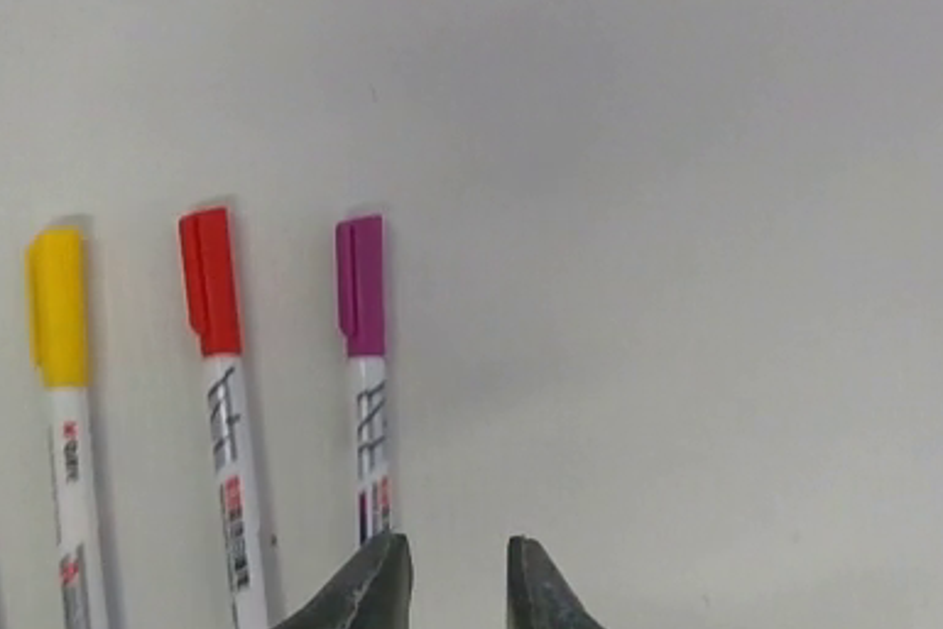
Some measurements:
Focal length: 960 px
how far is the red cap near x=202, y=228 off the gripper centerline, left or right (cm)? left by 8.2
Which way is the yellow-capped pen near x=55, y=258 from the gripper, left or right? left
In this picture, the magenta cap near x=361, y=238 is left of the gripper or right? left
